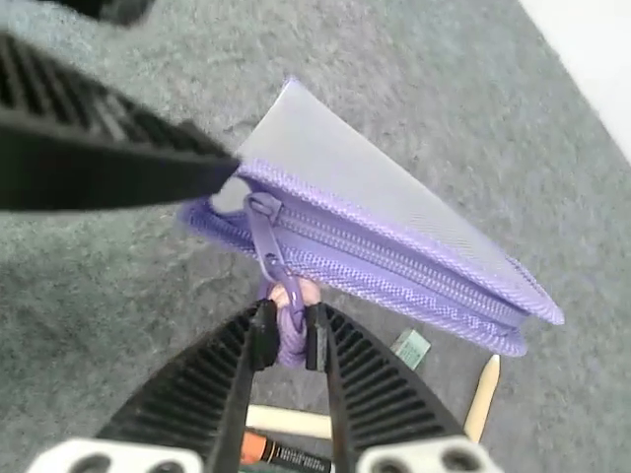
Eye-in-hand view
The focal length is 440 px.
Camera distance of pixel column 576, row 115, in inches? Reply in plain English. Seen from the camera, pixel column 576, row 115 lies at a depth of 16.5 inches.
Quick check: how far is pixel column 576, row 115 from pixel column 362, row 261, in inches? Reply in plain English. Taking depth into account, pixel column 576, row 115 and pixel column 362, row 261 are 15.0 inches apart.
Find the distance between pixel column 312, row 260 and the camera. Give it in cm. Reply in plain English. The distance between the lens and pixel column 312, row 260 is 12.5 centimetres.
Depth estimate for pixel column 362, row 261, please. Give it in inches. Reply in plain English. Pixel column 362, row 261 sits 5.4 inches from the camera.
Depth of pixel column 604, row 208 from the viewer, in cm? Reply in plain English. The distance between the lens and pixel column 604, row 208 is 39.4 centimetres.
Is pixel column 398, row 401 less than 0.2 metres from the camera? Yes.
